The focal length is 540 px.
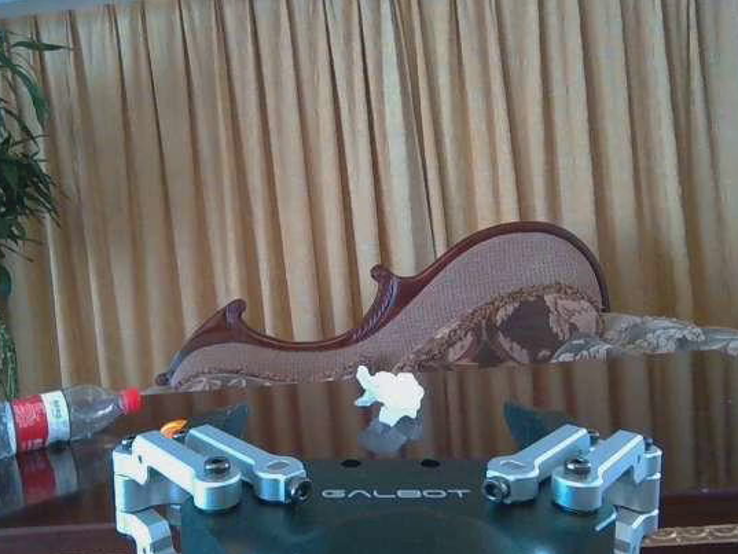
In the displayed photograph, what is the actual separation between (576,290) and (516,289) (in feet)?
0.616

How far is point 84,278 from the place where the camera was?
101.39 inches

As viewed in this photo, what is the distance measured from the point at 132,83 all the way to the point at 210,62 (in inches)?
15.53

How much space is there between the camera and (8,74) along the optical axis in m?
2.422

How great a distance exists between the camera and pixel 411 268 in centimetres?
244.4

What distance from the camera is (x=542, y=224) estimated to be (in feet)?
6.515

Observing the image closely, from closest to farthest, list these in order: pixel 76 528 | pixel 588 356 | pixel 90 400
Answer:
pixel 76 528 < pixel 90 400 < pixel 588 356

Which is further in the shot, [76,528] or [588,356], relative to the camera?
[588,356]

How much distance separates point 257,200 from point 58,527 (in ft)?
7.269

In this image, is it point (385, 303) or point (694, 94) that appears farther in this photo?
point (694, 94)

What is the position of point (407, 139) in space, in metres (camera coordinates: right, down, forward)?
(0.175, -0.627, 2.468)

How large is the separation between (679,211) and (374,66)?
59.39 inches

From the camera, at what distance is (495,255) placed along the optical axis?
1.949 meters

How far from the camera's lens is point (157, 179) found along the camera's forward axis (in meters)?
2.556

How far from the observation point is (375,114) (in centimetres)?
248.2

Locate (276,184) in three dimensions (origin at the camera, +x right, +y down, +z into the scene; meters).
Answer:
(-0.435, -0.435, 2.535)

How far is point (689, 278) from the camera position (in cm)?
240.0

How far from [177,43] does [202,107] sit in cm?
32.9

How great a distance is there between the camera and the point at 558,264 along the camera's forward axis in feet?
6.280

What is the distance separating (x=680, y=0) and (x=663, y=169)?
75.9 centimetres

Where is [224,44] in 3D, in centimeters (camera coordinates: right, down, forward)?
(-68.3, -110.0, 252.9)

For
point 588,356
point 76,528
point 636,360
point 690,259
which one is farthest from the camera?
point 690,259

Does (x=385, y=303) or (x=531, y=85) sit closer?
(x=385, y=303)
